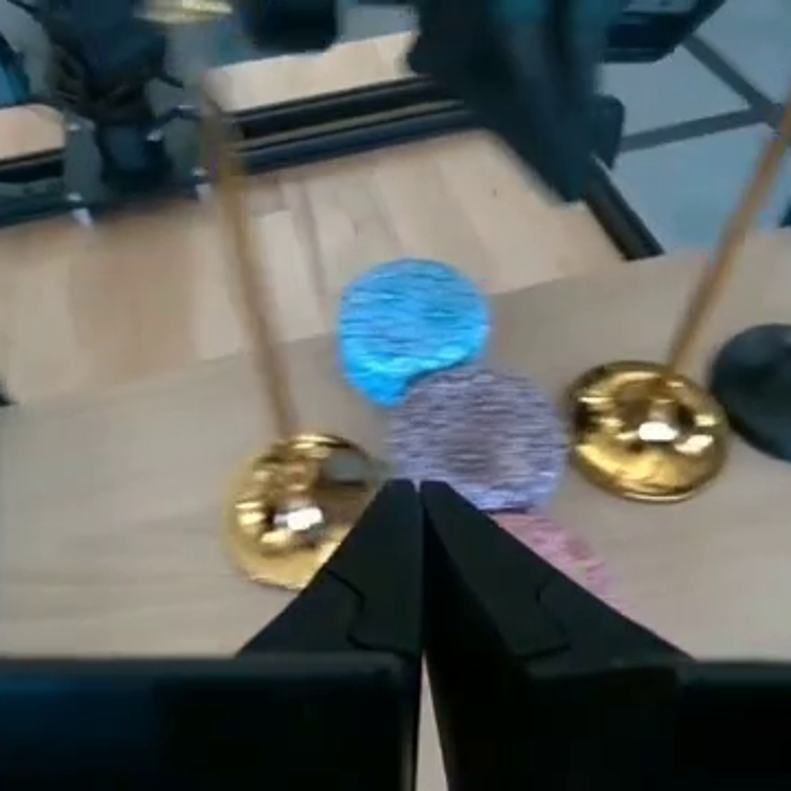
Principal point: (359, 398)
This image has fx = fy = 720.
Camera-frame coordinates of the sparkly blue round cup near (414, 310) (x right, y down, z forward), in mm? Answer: (24, -32, 290)
